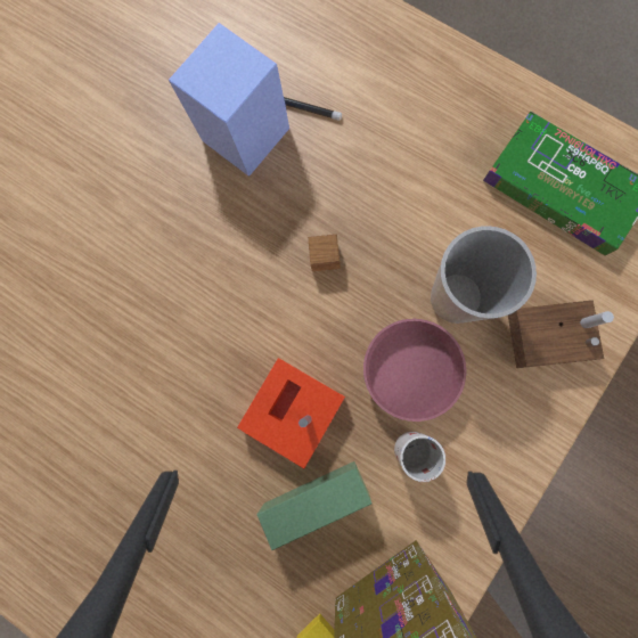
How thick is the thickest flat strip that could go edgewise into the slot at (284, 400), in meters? 0.014
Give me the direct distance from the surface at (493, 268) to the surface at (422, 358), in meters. 0.099
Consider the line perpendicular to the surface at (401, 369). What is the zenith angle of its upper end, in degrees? 0
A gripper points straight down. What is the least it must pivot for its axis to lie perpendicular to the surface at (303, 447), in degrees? 0
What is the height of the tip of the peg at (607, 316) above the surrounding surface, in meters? 0.036
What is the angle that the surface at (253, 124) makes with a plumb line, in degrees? 0
